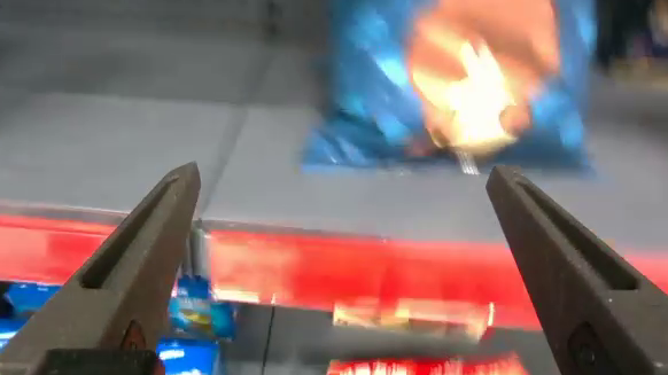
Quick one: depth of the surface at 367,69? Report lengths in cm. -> Somewhere near 23.2 centimetres.
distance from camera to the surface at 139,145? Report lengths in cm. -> Estimated at 26.4 centimetres.
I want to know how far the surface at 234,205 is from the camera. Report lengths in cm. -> Roughly 22.5 centimetres.
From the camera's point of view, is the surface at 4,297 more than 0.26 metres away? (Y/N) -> Y
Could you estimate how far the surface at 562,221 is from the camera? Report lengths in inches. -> About 3.8 inches from the camera.
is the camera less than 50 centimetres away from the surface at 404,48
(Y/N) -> Y
